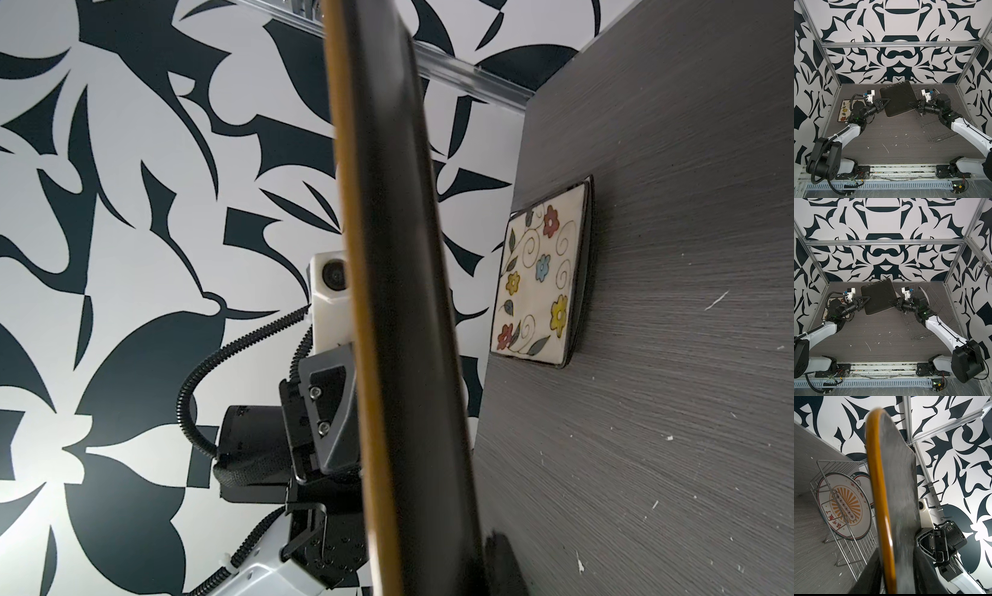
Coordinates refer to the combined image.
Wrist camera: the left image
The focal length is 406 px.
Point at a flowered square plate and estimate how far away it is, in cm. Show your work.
Location: (540, 282)
Edge pixels: (531, 360), (557, 191)
Span in the image = sqrt((557 - 531)**2 + (360 - 191)**2) = 171 px
Actual span ~ 21.4 cm
Depth = focal length * actual span / span in the image = 406 * 21.4 / 171 = 50.8 cm
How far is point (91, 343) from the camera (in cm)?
59.7
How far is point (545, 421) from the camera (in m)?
0.54
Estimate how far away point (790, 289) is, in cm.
28.3
